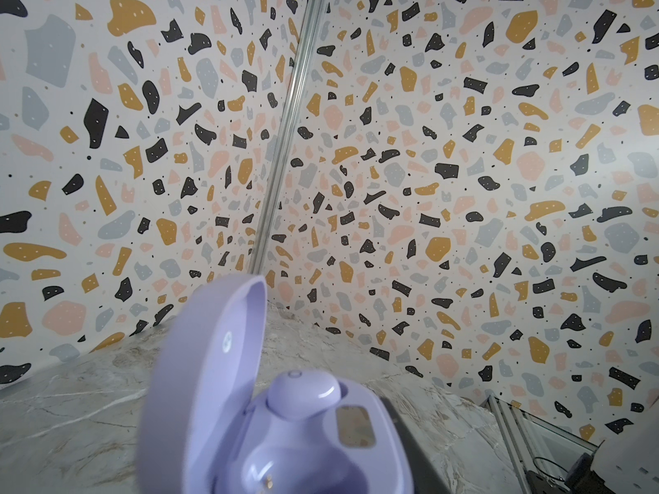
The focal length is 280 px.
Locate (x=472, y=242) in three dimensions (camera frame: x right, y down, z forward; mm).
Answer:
(355, -9, 718)

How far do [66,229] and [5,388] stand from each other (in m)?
0.218

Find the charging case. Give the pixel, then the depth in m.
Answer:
(267, 427), 0.075 m

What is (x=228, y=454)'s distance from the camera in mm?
65

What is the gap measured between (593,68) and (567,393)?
682 mm

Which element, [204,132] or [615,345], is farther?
[615,345]

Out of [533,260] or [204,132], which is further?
[533,260]

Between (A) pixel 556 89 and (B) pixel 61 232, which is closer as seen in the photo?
(B) pixel 61 232

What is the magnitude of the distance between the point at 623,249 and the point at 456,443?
0.533 m

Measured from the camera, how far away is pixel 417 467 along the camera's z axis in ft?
0.205

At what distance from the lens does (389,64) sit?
0.742m

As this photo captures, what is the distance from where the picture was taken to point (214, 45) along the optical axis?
515mm

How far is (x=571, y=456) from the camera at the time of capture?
60.4 cm

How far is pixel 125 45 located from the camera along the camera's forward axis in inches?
14.99

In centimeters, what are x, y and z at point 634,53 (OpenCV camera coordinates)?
(61.4, -36.6, 61.8)

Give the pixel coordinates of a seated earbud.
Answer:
(304, 396)

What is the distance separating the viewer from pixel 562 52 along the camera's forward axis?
2.131 feet

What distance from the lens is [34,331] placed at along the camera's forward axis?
1.210 ft

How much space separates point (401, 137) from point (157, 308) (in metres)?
0.703
